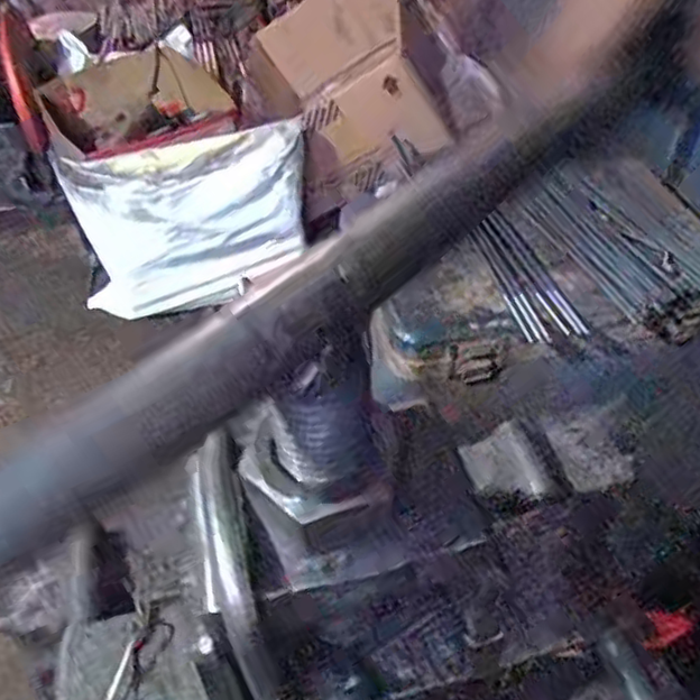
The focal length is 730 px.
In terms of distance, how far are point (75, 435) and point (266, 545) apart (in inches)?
3.11

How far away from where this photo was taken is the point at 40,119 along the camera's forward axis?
1.54 meters

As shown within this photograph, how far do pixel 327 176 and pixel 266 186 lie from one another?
17.4 centimetres

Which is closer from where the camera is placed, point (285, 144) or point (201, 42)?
point (285, 144)

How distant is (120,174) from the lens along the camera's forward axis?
1248 millimetres

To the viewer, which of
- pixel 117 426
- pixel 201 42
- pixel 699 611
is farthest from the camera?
pixel 201 42

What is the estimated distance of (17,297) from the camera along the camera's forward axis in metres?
1.45

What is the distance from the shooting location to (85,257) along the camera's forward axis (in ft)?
5.07

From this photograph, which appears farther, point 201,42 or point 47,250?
point 201,42

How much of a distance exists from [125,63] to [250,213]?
59.9 centimetres

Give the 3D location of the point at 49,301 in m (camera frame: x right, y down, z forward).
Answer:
(-0.602, -0.098, 1.470)

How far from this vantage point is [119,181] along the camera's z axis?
1248 millimetres

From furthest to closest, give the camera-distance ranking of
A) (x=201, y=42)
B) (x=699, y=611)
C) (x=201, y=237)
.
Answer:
(x=201, y=42)
(x=201, y=237)
(x=699, y=611)

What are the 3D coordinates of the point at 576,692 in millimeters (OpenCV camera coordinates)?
(102, 155, 332)

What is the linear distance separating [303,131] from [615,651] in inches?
44.28

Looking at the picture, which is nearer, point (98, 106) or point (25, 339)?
point (25, 339)

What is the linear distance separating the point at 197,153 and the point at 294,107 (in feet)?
1.62

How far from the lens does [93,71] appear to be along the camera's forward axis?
1.62 metres

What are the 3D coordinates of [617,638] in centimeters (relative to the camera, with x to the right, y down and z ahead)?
(12.2, 13.1, 33.4)

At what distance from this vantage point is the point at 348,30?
1747 mm

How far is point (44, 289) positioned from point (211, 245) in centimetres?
39.8

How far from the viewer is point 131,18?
2317 mm

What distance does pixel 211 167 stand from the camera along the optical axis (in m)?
1.28
